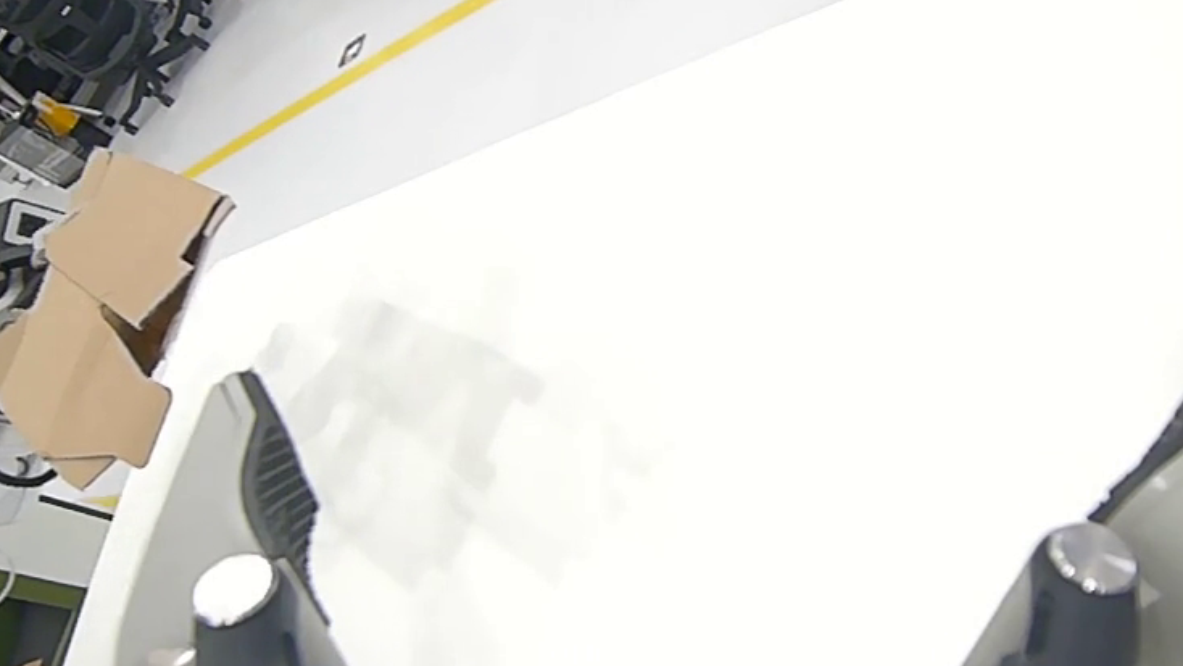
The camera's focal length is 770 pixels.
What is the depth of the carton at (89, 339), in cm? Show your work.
True size ≈ 15.8 cm
Edges: (45, 458), (154, 168)
Size in the image = √((154 − 45)² + (458 − 168)²) = 310 px
Distance = focal length × true size / size in the image = 770 × 15.8 / 310 = 39.2 cm
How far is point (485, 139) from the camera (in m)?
1.880
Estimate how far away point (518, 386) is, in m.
0.491
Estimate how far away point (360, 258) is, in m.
0.668
